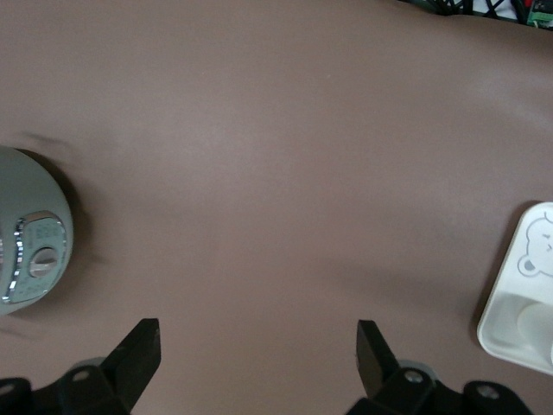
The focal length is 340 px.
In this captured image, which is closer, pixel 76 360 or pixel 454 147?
pixel 454 147

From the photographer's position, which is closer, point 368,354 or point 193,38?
point 368,354

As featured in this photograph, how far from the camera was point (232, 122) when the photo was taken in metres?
0.48

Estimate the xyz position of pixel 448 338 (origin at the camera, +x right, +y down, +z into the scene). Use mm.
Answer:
(242, 181, 474)

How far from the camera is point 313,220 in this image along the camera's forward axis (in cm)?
47.8

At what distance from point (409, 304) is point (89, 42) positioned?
0.60 metres

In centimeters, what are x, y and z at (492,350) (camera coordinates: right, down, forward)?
(29.6, 19.3, 45.9)

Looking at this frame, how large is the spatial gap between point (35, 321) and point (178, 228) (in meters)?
0.29

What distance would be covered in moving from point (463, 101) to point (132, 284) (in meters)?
0.54

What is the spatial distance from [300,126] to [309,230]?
5.78 inches

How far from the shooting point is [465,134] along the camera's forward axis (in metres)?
0.45

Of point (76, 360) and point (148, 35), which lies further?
point (76, 360)

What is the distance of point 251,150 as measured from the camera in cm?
47.8

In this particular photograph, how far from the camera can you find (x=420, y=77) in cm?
44.8

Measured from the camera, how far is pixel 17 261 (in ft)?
1.31

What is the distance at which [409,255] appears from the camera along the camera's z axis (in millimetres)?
470

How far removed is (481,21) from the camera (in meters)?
0.43
